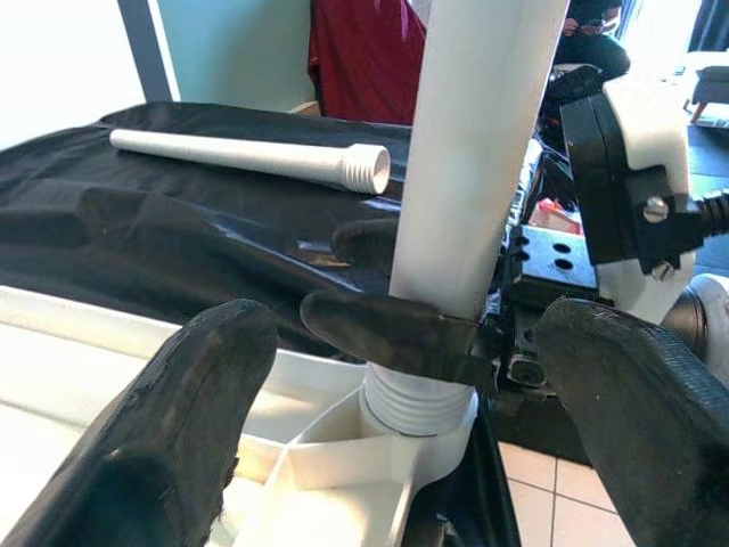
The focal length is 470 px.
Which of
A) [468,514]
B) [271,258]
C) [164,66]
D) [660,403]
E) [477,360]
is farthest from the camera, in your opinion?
[164,66]

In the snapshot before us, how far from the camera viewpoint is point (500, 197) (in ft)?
0.459

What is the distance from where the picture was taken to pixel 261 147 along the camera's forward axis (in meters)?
0.496

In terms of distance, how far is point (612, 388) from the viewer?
77 millimetres

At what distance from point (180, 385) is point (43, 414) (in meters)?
0.211

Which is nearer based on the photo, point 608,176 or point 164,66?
point 608,176

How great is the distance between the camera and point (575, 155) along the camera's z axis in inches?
4.82

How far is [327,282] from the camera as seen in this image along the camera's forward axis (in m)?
0.316

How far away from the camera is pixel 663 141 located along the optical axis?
0.111 metres

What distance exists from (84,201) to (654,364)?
0.498m

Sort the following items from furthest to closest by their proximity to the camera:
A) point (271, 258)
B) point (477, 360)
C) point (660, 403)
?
point (271, 258), point (477, 360), point (660, 403)

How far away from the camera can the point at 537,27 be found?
114 millimetres

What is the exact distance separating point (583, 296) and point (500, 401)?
0.045 m

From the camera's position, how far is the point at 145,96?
906 millimetres

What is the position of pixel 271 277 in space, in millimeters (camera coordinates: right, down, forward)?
(-71, 5, 324)

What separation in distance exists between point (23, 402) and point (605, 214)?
26.8 cm

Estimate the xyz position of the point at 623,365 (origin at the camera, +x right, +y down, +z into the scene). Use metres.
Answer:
(0.040, 0.015, 0.074)

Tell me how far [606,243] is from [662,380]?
69mm

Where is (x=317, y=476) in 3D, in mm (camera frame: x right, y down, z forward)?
(-23, 86, 193)

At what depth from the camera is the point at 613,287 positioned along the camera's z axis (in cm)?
14.7

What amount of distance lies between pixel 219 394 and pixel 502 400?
112mm

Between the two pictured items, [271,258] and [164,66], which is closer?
[271,258]
